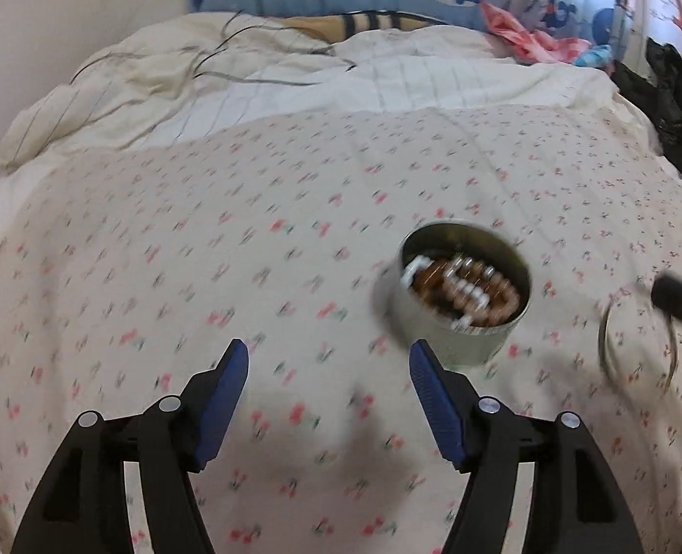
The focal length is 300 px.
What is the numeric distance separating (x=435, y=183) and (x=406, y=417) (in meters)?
0.242

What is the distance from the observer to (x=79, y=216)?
254mm

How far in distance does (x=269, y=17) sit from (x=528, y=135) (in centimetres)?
77.2

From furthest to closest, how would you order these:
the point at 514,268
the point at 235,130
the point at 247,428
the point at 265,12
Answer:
the point at 265,12 → the point at 235,130 → the point at 514,268 → the point at 247,428

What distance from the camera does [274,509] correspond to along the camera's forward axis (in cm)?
13.6

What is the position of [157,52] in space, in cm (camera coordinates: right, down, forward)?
(-40.8, -50.9, 44.3)

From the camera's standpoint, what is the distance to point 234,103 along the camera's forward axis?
0.460 m

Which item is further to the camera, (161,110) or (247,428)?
(161,110)

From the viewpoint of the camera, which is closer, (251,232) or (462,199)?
(251,232)

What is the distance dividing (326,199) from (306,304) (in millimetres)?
118

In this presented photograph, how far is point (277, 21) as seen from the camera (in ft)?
1.986

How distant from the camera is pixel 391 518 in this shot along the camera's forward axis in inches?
5.17

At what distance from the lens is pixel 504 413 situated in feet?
0.234

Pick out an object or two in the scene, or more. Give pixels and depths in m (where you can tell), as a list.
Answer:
- bangle (637,335)
- dark jacket (681,96)
- round metal tin (463,301): 0.188 m

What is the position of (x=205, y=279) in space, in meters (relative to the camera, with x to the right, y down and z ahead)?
(-0.107, 0.003, 0.222)

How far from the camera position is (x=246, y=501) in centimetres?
13.8

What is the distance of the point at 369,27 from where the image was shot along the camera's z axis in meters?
0.652

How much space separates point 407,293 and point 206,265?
0.160 metres
